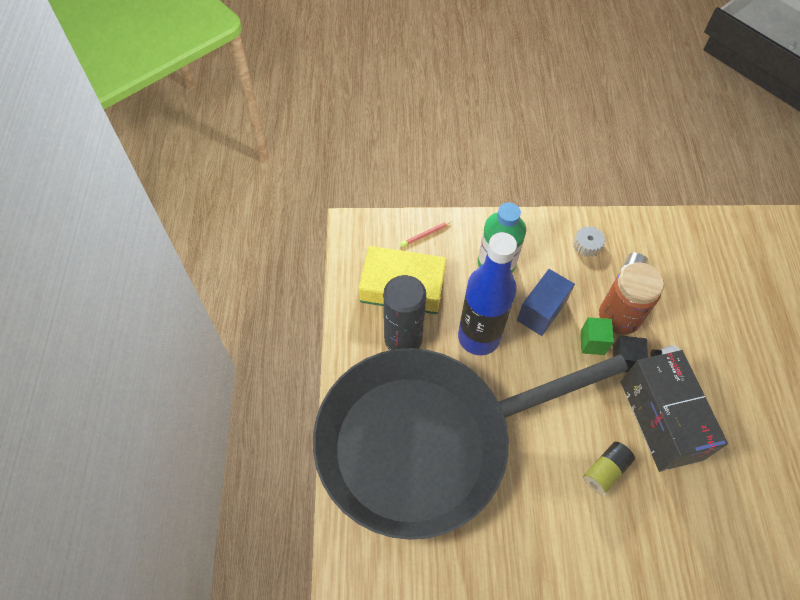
Question: More than 400mm between the camera and the block at (596, 336)? Yes or no?
Answer: Yes.

Question: Which one is closer to the lens, the jar at (632, 297) or the surface at (590, 246), in this image?
Answer: The jar at (632, 297).

Question: How much farther from the viewer is the surface at (302, 400) than the box at (672, 411) (mm)? No need to be exact.
Answer: 758mm.

Question: I need the actual distance from the can at (404, 312) to the jar at (632, 297), not the on-screen one. Use mm. No need to be exact.
Answer: 297mm.

